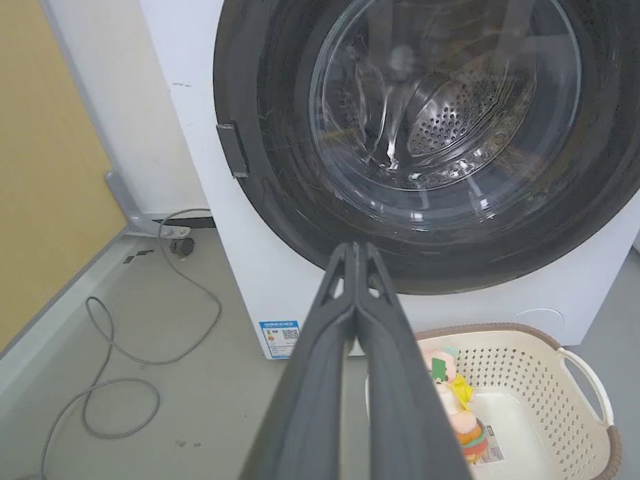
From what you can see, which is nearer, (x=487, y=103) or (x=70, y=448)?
(x=487, y=103)

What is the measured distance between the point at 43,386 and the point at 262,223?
0.667 m

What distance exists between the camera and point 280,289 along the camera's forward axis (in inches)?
22.01

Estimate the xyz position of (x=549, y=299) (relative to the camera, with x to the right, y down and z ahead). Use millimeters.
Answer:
(375, 100, 517)

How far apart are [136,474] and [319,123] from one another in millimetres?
630

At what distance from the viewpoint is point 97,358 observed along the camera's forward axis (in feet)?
2.638

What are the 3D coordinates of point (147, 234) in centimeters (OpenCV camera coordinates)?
(-53.0, -1.8, 111.3)

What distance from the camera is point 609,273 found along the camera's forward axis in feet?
1.552

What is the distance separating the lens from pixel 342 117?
413mm

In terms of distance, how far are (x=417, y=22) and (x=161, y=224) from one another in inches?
38.90

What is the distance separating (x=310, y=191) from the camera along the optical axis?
17.03 inches

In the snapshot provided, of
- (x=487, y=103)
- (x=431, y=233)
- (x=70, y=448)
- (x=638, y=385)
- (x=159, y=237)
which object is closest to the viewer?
(x=487, y=103)

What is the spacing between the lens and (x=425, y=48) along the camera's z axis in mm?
358

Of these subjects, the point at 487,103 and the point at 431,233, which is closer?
the point at 487,103

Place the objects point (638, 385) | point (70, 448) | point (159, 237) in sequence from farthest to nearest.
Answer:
point (159, 237)
point (70, 448)
point (638, 385)

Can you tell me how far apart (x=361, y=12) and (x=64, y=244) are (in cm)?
91.5

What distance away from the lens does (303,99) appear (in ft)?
1.277

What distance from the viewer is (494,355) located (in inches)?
21.15

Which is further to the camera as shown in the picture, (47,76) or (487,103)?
(47,76)

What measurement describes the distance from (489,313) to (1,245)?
3.218ft

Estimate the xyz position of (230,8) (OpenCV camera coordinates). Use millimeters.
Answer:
(-82, -212, 311)

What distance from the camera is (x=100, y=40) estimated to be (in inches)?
33.31

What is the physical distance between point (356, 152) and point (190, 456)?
0.565m
